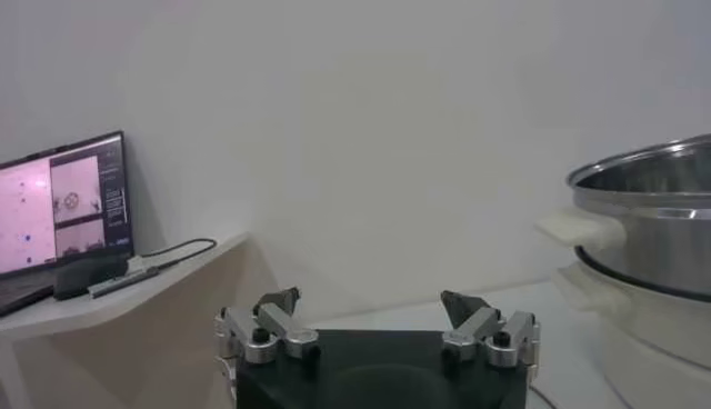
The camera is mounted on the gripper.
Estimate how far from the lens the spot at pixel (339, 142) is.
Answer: 66.8 centimetres
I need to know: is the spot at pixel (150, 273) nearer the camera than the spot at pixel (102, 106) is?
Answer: Yes
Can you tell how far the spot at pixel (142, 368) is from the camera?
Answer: 81.9 centimetres
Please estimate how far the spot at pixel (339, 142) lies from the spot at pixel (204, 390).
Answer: 61.7 centimetres
